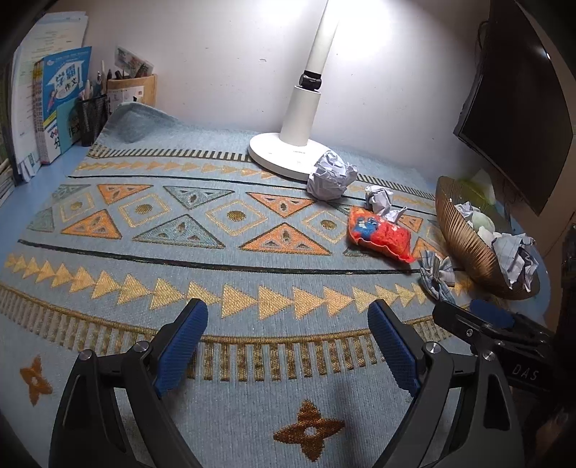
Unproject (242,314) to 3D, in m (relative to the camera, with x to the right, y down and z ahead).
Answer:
(-0.029, 0.050, 0.143)

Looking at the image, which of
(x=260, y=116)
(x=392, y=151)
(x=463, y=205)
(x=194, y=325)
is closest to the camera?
(x=194, y=325)

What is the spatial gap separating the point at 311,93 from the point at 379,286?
285 mm

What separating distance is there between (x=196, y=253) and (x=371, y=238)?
16.6 centimetres

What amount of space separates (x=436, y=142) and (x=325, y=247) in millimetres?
473

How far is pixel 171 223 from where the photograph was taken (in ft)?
0.608

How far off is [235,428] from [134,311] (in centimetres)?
10.0

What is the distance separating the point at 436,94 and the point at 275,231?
49.1 cm

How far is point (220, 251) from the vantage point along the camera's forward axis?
0.582 ft

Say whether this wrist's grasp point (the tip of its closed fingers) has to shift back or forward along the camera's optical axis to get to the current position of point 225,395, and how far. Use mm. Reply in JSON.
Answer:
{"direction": "back", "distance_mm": 29}

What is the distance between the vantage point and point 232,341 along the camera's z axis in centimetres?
12.7

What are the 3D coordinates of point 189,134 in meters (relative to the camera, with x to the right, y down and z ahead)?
(-0.169, -0.186, 0.331)

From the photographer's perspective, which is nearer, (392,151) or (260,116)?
(260,116)

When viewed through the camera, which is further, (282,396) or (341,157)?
(341,157)

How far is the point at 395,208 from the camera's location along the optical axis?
1.019 feet

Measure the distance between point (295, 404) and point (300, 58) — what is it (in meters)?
0.459

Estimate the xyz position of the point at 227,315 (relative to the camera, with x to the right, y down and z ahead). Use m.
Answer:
(-0.039, 0.050, 0.140)

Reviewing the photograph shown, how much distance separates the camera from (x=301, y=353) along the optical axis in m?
0.132

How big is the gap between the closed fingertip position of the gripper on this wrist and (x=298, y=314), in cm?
3.1

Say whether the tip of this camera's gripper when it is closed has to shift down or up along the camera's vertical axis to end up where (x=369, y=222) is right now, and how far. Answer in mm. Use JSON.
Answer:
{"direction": "up", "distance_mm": 54}

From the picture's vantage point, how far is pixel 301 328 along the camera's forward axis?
0.477 ft

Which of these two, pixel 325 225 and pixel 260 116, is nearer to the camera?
pixel 325 225

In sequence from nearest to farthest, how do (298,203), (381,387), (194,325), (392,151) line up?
(194,325) < (381,387) < (298,203) < (392,151)

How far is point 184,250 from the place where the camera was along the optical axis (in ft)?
0.554

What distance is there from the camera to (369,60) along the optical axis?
0.292 meters

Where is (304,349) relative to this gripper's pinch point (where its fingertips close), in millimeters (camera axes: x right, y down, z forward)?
(13, 38, 4)

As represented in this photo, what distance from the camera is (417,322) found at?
168mm
